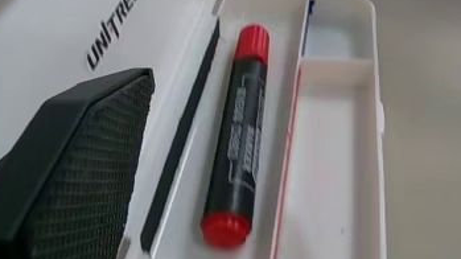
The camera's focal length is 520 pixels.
In reality, the red marker is 17mm wide.
